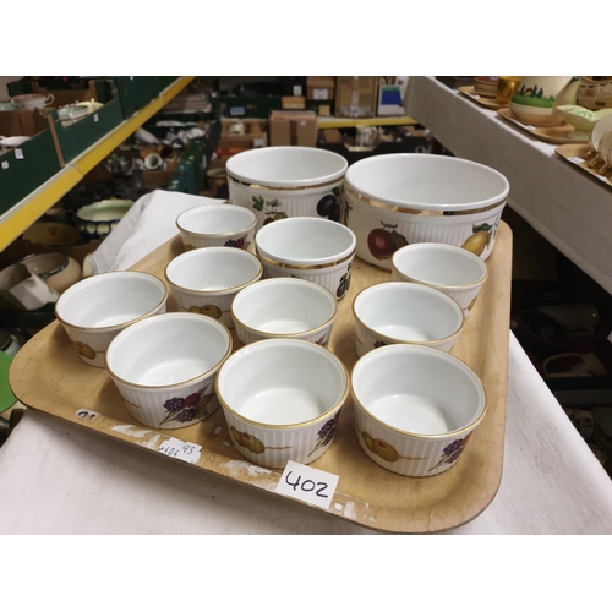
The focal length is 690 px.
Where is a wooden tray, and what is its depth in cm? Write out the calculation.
Location: (344, 457)
Opposite edges: (14, 391), (502, 427)
Apparent span = √((502 − 14)² + (427 − 391)²) = 489 px
Physical span ≈ 37.9 cm
Depth = focal length × physical span / apparent span = 690 × 37.9 / 489 = 53.5 cm
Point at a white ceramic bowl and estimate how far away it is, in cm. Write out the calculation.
Location: (422, 203)
Opposite edges: (348, 206), (504, 202)
Apparent span = √((504 − 348)² + (206 − 202)²) = 156 px
Physical span ≈ 15.5 cm
Depth = focal length × physical span / apparent span = 690 × 15.5 / 156 = 68.6 cm
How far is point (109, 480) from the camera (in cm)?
54.2
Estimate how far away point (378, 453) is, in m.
0.51
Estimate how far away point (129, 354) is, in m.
0.57
